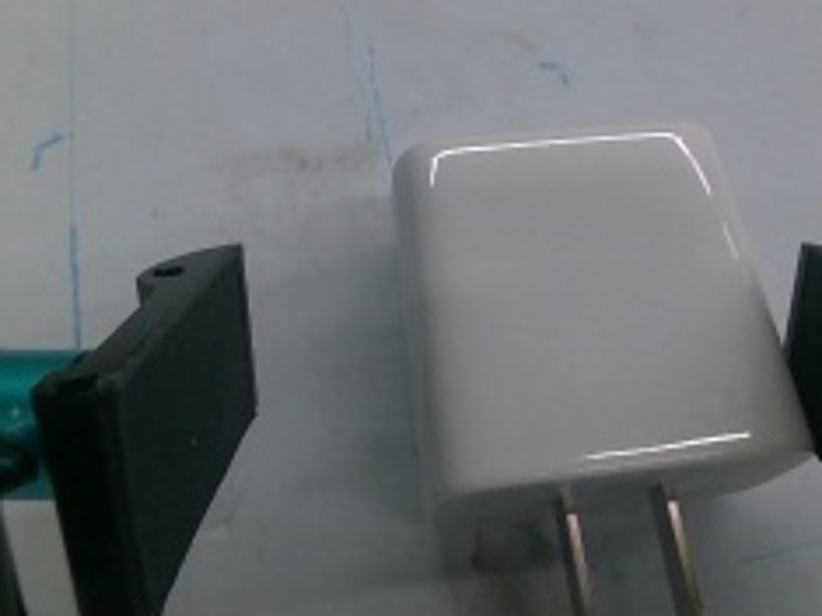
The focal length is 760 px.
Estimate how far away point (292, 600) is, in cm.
10.2
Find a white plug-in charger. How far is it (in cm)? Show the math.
Pixel: (603, 379)
Opposite edges: (417, 398), (782, 361)
Span in the image = √((782 − 417)² + (398 − 361)²) = 367 px
Actual span ≈ 4.3 cm
Distance = focal length × actual span / span in the image = 760 × 4.3 / 367 = 8.9 cm
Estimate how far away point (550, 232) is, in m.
0.10
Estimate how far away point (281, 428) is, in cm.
11.3
